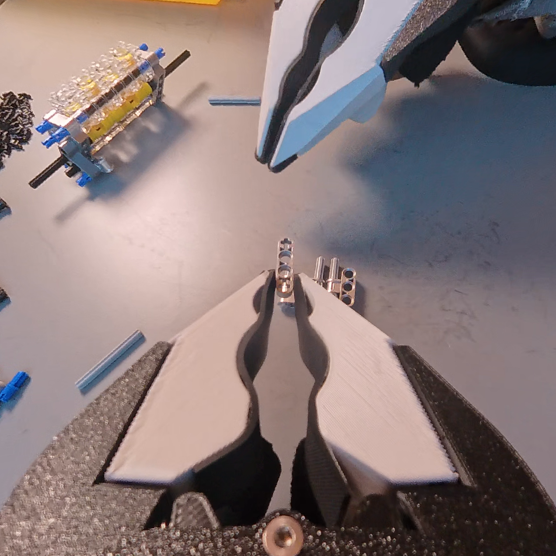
Say how far point (194, 146) is from point (325, 487). Report lengths in millimeters. Number only.
229
From where this photo was taken, how far away is point (194, 146)? Report lengths in millimeters. Number only.
260
Can you see whether point (188, 301) or point (120, 19) is farther from the camera?
point (120, 19)
Tell me how far into the scene point (378, 60) sits, measured from the camera. Report lengths in millimeters. Number only.
161
What's the camera depth reading for point (457, 277)? Report lengths in millimeters. Number only.
188
I want the depth gap: how far behind point (325, 487) is point (41, 128)? Report lengths in millimeters. Number only.
89
How far off is point (188, 301) from point (378, 60)? Report lengths in millimeters. Number only.
145
